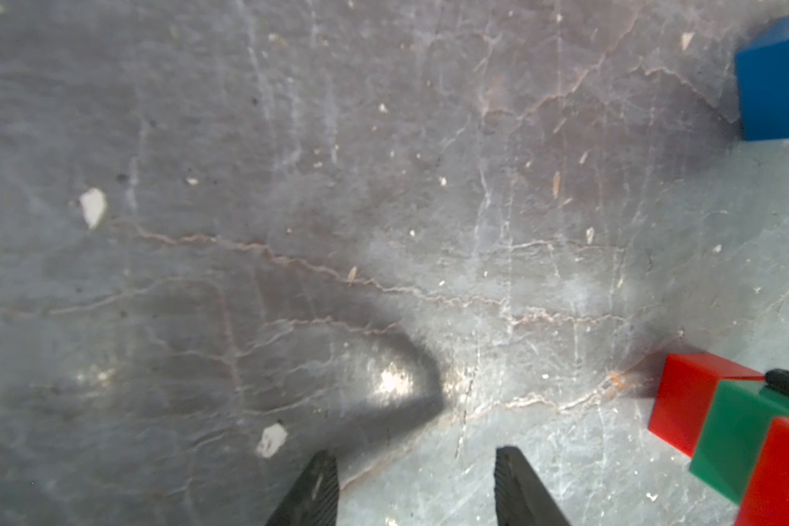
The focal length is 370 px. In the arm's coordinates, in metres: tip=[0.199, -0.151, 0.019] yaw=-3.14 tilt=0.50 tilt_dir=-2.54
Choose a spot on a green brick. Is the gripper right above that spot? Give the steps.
Green brick: pixel (744, 409)
Where the gripper would land: (397, 447)
Error right in the image ~ 0.108 m
Error up in the image ~ 0.001 m
Image right, in the arm's axes = (cos(yaw), sin(yaw)) = (cos(-3.14), sin(-3.14)) = (-1.000, -0.002)
Image up, in the arm's axes = (-sin(yaw), cos(yaw)) = (0.002, -1.000)
Move = error right * image right + error up * image up = 0.108 * (-1.000, -0.002) + 0.001 * (0.002, -1.000) = (-0.108, -0.001) m
Goal = tip + move = (0.199, -0.151) + (-0.108, -0.001) = (0.091, -0.152) m
Distance to move = sqrt((-0.108)**2 + (-0.001)**2) = 0.108 m
Lined up (within 0.02 m)? 0.108 >= 0.02, so no
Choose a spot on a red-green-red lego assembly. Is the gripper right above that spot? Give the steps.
Red-green-red lego assembly: pixel (692, 374)
Where the gripper would land: (397, 447)
Error right in the image ~ 0.115 m
Error up in the image ~ 0.002 m
Image right, in the arm's axes = (cos(yaw), sin(yaw)) = (cos(-3.14), sin(-3.14)) = (-1.000, -0.002)
Image up, in the arm's axes = (-sin(yaw), cos(yaw)) = (0.002, -1.000)
Move = error right * image right + error up * image up = 0.115 * (-1.000, -0.002) + 0.002 * (0.002, -1.000) = (-0.115, -0.002) m
Goal = tip + move = (0.199, -0.151) + (-0.115, -0.002) = (0.084, -0.153) m
Distance to move = sqrt((-0.115)**2 + (-0.002)**2) = 0.115 m
Lined up (within 0.02 m)? 0.115 >= 0.02, so no
